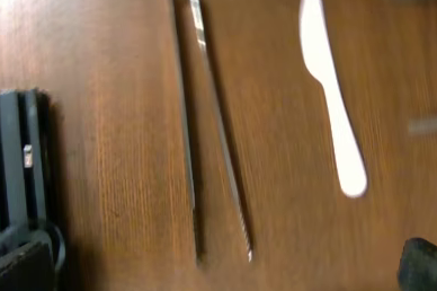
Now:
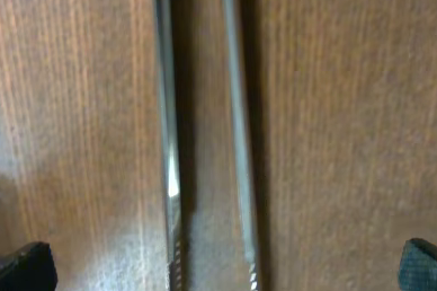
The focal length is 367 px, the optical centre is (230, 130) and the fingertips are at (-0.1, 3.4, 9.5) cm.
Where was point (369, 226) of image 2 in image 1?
[295, 180]
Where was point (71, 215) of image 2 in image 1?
[130, 201]
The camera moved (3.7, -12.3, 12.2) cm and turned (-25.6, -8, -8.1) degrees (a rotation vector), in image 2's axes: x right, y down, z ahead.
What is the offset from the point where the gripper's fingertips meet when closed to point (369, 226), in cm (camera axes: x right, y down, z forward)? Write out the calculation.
Same point in image 1: (295, 180)
Lens distortion: small
Without the rotation = (295, 180) rotated by (25.6, 8, 8.1) degrees = (357, 25)
Shift in y = 25 − 226 = -201 px
Pixels from centre = 25 − 130 = -105 px
Depth = (focal length × move down − pixels from centre × move ahead) / shift = (367 × (-12.3) − (-105) × 12.2) / (-201) = (-4514.1 − (-1281)) / (-201) = -3233.1 / (-201) = 16.1 cm
Right of the camera = (x − centre x) × depth / focal length = (369 − 230) × 16.1 / 367 = 6.1 cm
Down from the camera = (y − centre y) × depth / focal length = (226 − 130) × 16.1 / 367 = 4.2 cm
Offset = (right, down, depth) − fingertips = (6.1, 4.2, 16.1) − (-0.1, 3.4, 9.5) = (6.2, 0.8, 6.6) cm
Between the fingers? no
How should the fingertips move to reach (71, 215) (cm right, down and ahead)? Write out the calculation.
Same point in image 1: (130, 201)
Lens distortion: small
Without the rotation = (130, 201) rotated by (25.6, 8, 8.1) degrees = (185, 23)
Shift in y = 23 − 215 = -192 px
Pixels from centre = 23 − 130 = -107 px
Depth = (focal length × move down − pixels from centre × move ahead) / shift = (367 × (-12.3) − (-107) × 12.2) / (-192) = (-4514.1 − (-1305.4)) / (-192) = -3208.7 / (-192) = 16.7 cm
Right of the camera = (x − centre x) × depth / focal length = (71 − 230) × 16.7 / 367 = -7.2 cm
Down from the camera = (y − centre y) × depth / focal length = (215 − 130) × 16.7 / 367 = 3.9 cm
Offset = (right, down, depth) − fingertips = (-7.2, 3.9, 16.7) − (-0.1, 3.4, 9.5) = (-7.1, 0.5, 7.2) cm
Between the fingers? no
